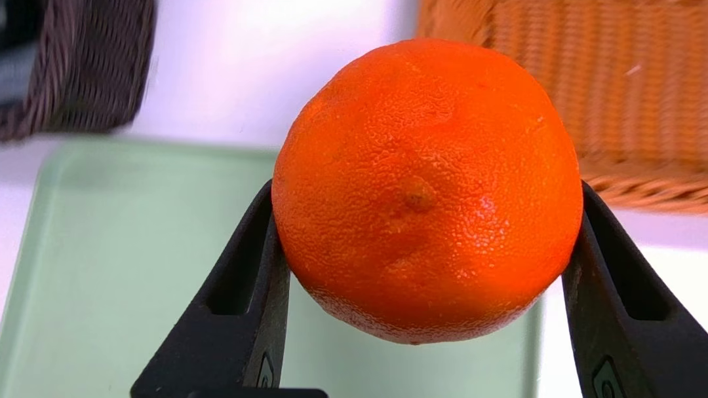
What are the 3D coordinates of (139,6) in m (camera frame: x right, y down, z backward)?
(-0.169, -0.153, -0.350)

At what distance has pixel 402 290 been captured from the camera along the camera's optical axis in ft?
0.258

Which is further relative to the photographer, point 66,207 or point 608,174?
point 66,207

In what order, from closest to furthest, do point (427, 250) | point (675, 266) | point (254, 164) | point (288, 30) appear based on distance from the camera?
point (427, 250) < point (675, 266) < point (254, 164) < point (288, 30)

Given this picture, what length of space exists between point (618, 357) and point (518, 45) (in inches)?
10.48

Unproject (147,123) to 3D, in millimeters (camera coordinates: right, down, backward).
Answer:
(-167, -62, -357)

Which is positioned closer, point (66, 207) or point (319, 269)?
point (319, 269)

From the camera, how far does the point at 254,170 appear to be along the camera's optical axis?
1.063 feet

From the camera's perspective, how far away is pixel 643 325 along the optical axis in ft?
0.235

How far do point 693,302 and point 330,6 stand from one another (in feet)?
1.093

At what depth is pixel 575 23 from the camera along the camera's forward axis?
0.286m

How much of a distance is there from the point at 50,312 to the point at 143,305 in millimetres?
78

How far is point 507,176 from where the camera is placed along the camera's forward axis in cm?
7.6

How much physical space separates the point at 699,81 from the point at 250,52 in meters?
0.325

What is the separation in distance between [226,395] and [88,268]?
333 mm

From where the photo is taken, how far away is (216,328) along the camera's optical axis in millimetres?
76

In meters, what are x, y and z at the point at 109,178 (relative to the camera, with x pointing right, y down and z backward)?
(-0.193, -0.016, -0.348)

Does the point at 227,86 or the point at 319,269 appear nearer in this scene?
the point at 319,269

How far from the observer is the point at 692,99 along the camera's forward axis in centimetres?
26.1

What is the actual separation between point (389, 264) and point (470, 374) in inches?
8.82

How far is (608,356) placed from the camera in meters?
0.077

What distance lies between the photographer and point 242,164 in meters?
0.327

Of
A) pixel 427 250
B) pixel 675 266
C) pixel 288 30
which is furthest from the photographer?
pixel 288 30
